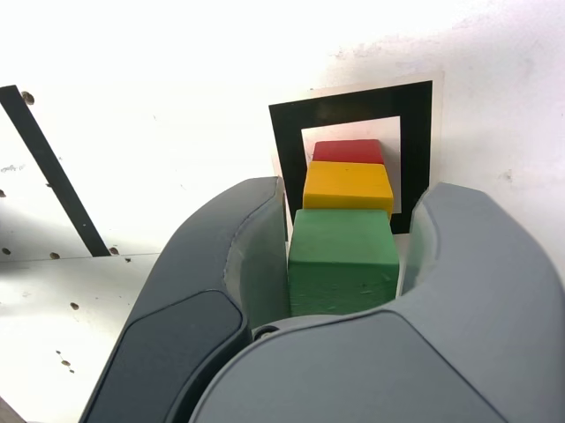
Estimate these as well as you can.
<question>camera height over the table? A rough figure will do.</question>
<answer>22 centimeters</answer>
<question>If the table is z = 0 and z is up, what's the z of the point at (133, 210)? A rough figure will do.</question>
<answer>0 centimeters</answer>
